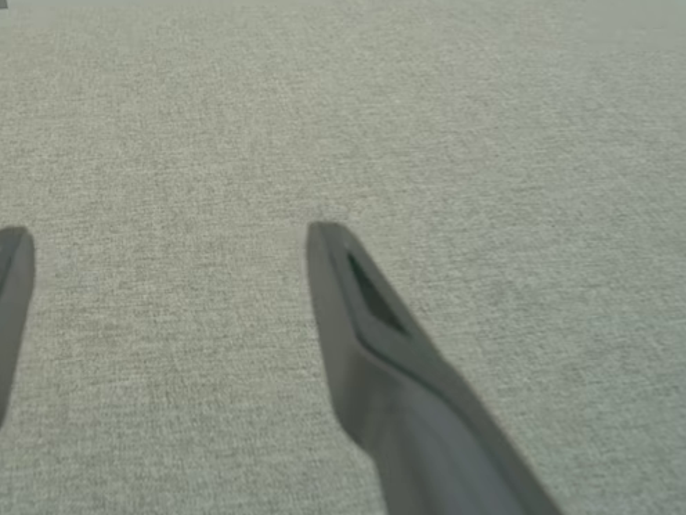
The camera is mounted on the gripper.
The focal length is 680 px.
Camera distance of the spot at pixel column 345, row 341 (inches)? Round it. about 4 inches
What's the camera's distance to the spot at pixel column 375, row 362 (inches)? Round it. about 3 inches
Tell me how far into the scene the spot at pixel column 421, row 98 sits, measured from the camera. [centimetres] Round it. about 33 centimetres
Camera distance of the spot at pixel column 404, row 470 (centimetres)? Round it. about 8 centimetres
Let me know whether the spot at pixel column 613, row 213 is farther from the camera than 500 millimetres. no
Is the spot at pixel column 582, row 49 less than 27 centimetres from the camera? no
